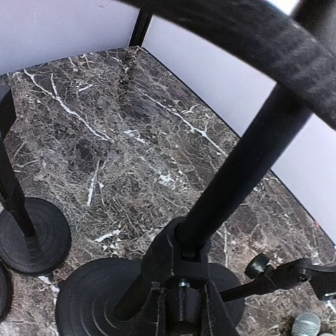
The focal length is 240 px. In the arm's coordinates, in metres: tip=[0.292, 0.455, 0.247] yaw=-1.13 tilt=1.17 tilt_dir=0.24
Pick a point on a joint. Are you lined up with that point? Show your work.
Joint: at (182, 259)
Where the gripper would land if lowered straight down: (183, 290)
Gap right in the picture ≈ -0.008 m
Gap up in the picture ≈ 0.008 m
Picture right, in the arm's axes = (cos(yaw), sin(yaw)) = (cos(-1.13), sin(-1.13)) = (0.427, -0.904)
Picture up, in the arm's axes = (-sin(yaw), cos(yaw)) = (0.904, 0.427)
Move = gap right * picture right + gap up * picture up = -0.008 * (0.427, -0.904) + 0.008 * (0.904, 0.427) = (0.004, 0.011) m
Goal = tip + move = (0.292, 0.455) + (0.004, 0.011) = (0.296, 0.466) m
Distance to move = sqrt(0.004^2 + 0.011^2) = 0.012 m
Lined up (within 0.02 m)? 0.012 < 0.02, so yes
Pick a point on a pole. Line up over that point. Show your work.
Pole: at (244, 168)
Where the gripper would land if lowered straight down: (183, 290)
Gap right in the picture ≈ -0.011 m (measured in the arm's xy plane; from this camera angle, the point appears right of the landing spot)
Gap up in the picture ≈ 0.019 m
Picture right, in the arm's axes = (cos(yaw), sin(yaw)) = (cos(-1.13), sin(-1.13)) = (0.427, -0.904)
Picture up, in the arm's axes = (-sin(yaw), cos(yaw)) = (0.904, 0.427)
Move = gap right * picture right + gap up * picture up = -0.011 * (0.427, -0.904) + 0.019 * (0.904, 0.427) = (0.012, 0.018) m
Goal = tip + move = (0.292, 0.455) + (0.012, 0.018) = (0.304, 0.473) m
Distance to move = sqrt(0.012^2 + 0.018^2) = 0.022 m
Lined up before the move (within 0.02 m)? 0.022 >= 0.02, so no
